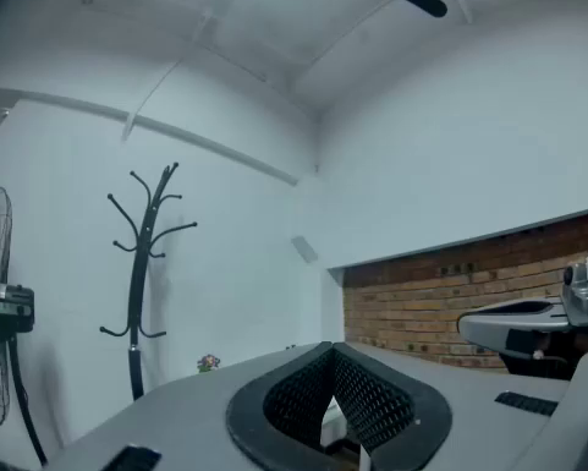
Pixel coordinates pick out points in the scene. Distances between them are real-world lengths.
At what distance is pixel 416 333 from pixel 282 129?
6.082 feet

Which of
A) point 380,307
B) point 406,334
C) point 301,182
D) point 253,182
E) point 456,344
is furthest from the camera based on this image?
point 301,182

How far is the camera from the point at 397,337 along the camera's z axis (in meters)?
0.86

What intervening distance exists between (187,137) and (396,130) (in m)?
1.38

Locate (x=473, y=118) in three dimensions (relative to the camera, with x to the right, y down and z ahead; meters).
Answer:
(0.905, -0.662, 0.617)

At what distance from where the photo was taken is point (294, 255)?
4.513 ft

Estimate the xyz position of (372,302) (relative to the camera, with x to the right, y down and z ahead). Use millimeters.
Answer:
(498, 436, 1074)

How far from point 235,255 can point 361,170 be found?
1013mm

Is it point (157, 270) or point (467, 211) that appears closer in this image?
point (467, 211)

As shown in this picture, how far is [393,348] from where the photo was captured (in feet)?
2.83

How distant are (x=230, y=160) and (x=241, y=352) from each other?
4.117 ft

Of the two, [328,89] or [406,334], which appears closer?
[406,334]

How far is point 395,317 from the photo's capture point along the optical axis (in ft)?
2.99

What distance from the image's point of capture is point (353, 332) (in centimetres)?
113.0

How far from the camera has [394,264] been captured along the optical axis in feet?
3.31

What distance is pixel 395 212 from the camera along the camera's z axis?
93.2 cm

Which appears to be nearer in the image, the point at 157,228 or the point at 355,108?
the point at 157,228

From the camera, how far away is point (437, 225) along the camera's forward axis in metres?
0.72

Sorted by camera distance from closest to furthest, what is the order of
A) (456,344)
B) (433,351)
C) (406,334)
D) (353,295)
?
(456,344) → (433,351) → (406,334) → (353,295)

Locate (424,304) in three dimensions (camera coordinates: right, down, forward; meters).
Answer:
(0.688, 0.362, 0.790)

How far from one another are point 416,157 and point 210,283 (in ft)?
4.50

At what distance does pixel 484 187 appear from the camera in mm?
555

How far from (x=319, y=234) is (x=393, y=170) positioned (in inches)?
26.41
